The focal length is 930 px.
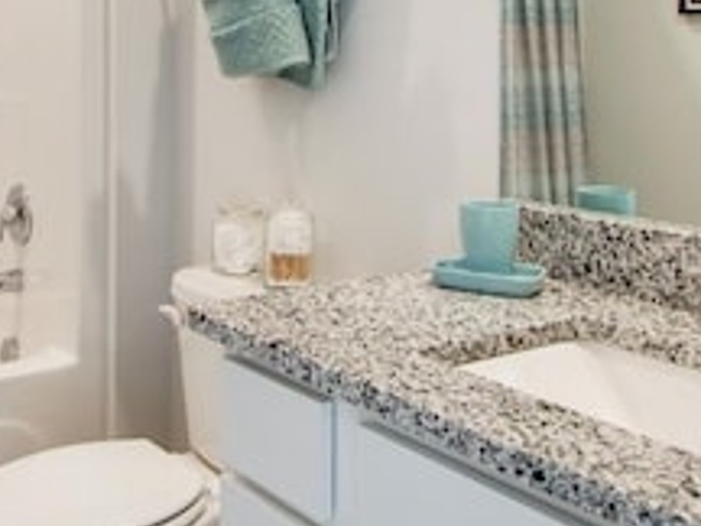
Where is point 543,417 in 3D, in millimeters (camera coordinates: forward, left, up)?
(909, -163, -134)

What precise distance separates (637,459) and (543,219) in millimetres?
693

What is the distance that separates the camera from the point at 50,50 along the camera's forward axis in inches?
87.6

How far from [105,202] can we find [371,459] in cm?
137

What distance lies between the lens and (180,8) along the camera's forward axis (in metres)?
2.20

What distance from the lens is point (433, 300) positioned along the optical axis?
1.32 metres

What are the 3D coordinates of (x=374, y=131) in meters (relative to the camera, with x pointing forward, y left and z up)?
(1.73, -0.04, 0.25)

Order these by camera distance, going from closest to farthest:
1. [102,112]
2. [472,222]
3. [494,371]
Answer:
[494,371] < [472,222] < [102,112]

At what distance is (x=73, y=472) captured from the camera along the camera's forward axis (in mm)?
1632

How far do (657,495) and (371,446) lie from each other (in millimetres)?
310

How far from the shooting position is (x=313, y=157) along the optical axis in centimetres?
187

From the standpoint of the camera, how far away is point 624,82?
1.44 meters

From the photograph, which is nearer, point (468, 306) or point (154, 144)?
point (468, 306)

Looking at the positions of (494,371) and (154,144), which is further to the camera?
(154,144)

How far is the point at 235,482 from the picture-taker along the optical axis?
1.20 m

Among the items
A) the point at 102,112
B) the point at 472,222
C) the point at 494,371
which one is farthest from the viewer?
the point at 102,112

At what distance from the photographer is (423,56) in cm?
162

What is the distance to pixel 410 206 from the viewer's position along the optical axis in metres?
1.69

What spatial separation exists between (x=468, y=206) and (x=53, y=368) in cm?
120

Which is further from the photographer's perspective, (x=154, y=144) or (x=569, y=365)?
(x=154, y=144)

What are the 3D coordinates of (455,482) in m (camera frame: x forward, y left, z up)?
(0.92, -0.09, -0.20)

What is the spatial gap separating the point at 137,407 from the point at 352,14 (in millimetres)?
1135

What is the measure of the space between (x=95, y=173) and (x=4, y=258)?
51 centimetres
